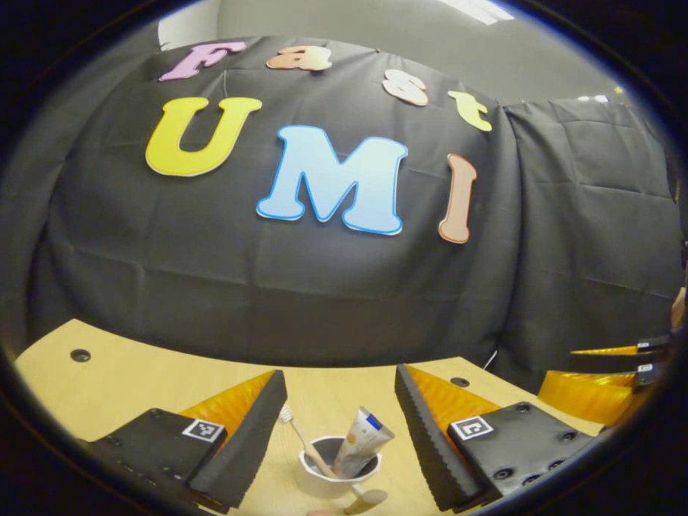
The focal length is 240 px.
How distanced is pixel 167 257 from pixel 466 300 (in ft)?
3.274

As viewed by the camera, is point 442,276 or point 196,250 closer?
point 196,250

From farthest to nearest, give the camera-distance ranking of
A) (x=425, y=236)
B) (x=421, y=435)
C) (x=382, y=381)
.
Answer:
(x=425, y=236)
(x=382, y=381)
(x=421, y=435)

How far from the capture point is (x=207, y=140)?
20.97 inches

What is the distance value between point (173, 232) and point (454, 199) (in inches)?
34.56

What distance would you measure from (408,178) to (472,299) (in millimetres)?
558

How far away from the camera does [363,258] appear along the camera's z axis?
668 mm

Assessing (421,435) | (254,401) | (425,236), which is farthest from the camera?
(425,236)

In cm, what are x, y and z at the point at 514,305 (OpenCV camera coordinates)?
(73.9, 22.8, 81.7)

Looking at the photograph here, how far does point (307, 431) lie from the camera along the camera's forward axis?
294 mm

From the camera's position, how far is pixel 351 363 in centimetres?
68.0

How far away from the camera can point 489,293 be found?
2.718 feet

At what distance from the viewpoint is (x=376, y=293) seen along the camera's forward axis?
685mm

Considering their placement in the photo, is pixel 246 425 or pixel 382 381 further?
pixel 382 381

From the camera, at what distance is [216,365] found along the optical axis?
0.443m

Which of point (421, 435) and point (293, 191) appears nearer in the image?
point (421, 435)

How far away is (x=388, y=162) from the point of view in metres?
0.674

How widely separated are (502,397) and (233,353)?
765 mm

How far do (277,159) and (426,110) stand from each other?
0.612 m

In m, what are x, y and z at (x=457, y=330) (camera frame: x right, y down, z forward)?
(0.435, 0.310, 0.793)

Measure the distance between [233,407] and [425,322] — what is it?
0.760m

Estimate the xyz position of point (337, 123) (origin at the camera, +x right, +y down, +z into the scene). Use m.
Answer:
(-0.018, -0.477, 0.631)

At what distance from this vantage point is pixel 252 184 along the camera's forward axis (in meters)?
0.578
